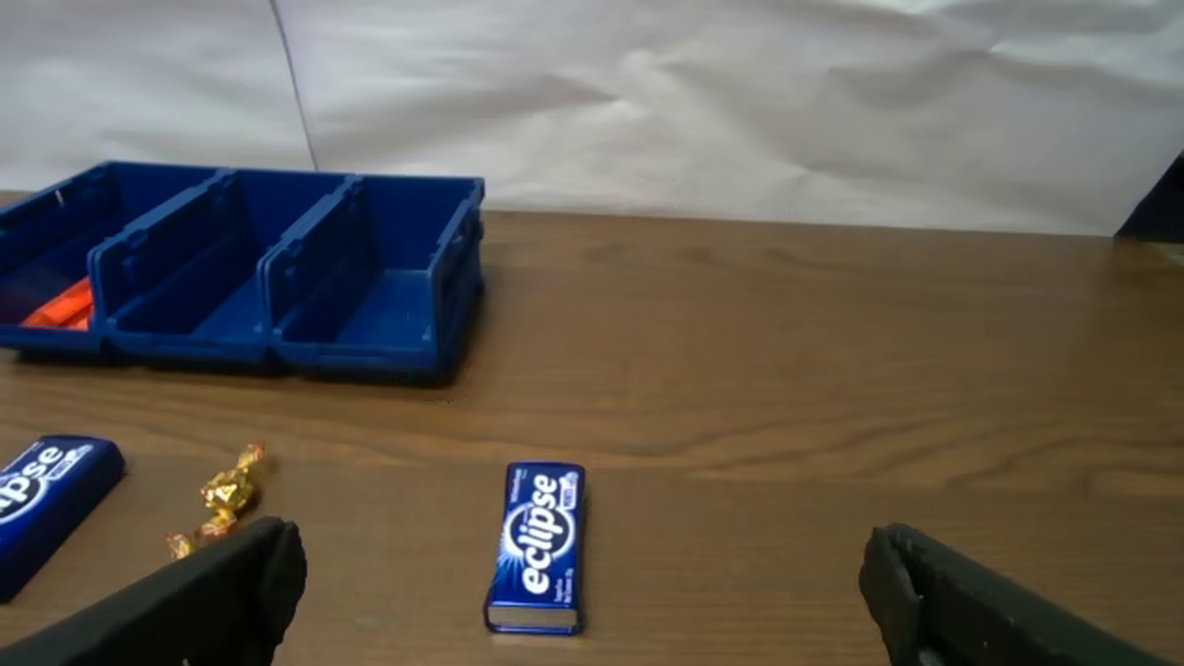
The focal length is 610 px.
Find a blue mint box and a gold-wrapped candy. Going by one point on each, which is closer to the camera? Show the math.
Blue mint box: at (531, 602), depth ≈ 24.1 cm
Gold-wrapped candy: at (232, 489), depth ≈ 29.0 cm
Comparison: 24.1 < 29.0
Closer: blue mint box
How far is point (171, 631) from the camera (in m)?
0.068
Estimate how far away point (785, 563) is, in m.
0.283
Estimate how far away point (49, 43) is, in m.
0.532
